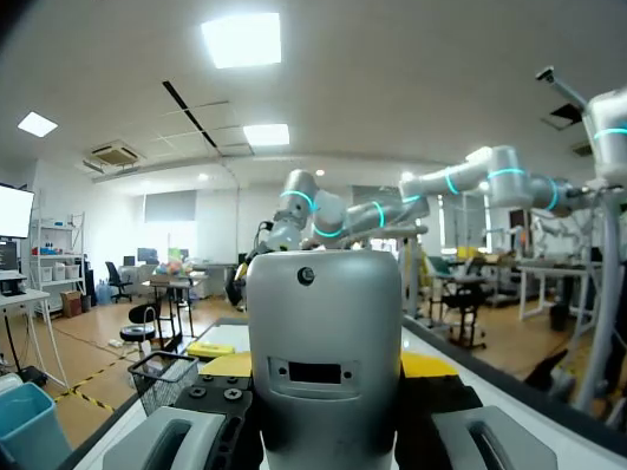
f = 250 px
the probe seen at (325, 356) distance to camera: 6.6 cm
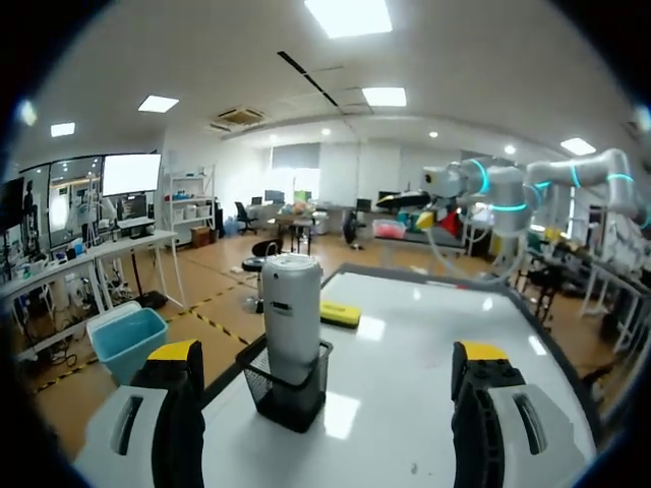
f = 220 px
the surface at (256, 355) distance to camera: 19.6 cm
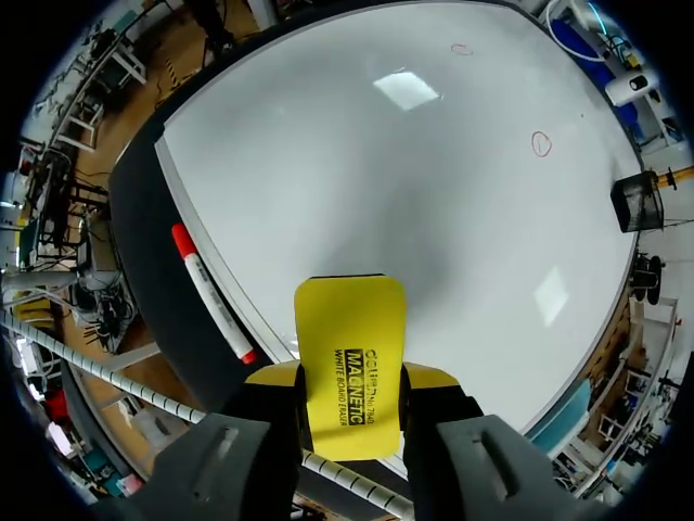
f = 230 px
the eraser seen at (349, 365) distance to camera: 9.0 cm
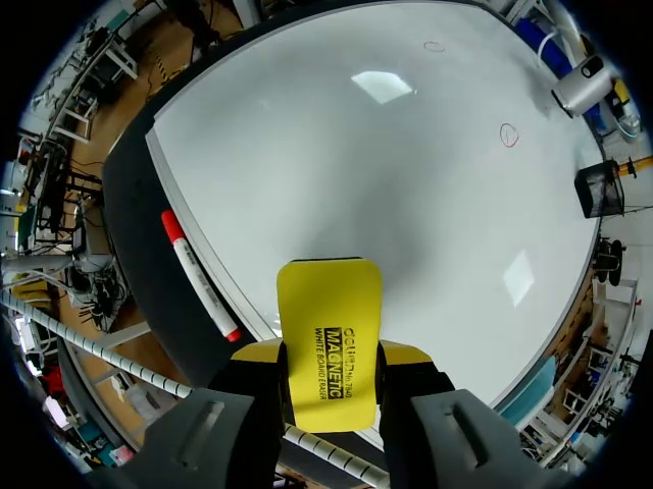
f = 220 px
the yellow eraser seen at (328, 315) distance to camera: 9.2 cm
